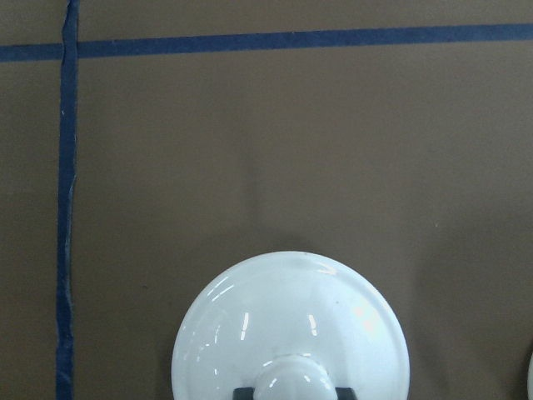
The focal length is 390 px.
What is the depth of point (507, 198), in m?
0.207
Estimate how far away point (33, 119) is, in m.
0.219
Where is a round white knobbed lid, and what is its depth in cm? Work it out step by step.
Position in the image: (289, 325)
Opposite edges: (181, 325), (399, 325)
Apparent size = 399 - 181 = 218 px
Real size ≈ 11.1 cm
Distance = focal length × real size / apparent size = 390 × 11.1 / 218 = 19.9 cm
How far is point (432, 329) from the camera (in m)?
0.202
